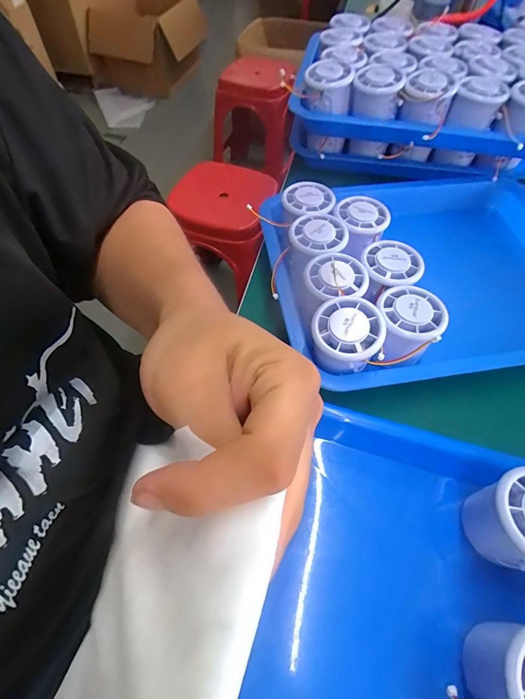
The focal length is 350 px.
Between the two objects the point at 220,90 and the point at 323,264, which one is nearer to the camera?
the point at 323,264

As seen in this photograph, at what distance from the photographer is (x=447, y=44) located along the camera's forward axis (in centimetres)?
45.4

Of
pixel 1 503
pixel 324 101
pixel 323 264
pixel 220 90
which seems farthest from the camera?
pixel 220 90

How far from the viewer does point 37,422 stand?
261 mm

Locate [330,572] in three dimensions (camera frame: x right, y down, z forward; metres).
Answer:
(0.047, 0.154, 0.241)

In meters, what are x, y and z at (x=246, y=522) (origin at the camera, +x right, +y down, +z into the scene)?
(-0.005, 0.056, 0.113)

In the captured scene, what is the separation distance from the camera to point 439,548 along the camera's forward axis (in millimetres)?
250

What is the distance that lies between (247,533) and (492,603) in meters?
0.220

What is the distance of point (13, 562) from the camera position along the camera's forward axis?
0.780 feet

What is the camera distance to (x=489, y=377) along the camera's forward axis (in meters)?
0.294

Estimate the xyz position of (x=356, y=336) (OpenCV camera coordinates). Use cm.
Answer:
(7.2, -1.0, 26.8)

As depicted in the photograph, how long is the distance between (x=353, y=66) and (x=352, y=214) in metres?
0.189

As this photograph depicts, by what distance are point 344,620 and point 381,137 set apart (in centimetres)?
49.1

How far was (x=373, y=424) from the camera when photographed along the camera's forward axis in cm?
26.9

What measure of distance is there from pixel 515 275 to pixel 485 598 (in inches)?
13.10

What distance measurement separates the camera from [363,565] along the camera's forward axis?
24.6 centimetres

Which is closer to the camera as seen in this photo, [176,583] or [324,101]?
[176,583]

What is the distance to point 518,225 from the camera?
397mm

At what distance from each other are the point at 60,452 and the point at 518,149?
541mm

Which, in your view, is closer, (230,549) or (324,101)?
(230,549)

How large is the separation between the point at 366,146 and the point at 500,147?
14.6 cm

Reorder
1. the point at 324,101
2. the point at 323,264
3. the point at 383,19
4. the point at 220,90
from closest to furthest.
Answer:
1. the point at 323,264
2. the point at 324,101
3. the point at 383,19
4. the point at 220,90

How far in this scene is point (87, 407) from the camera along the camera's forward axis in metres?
0.299
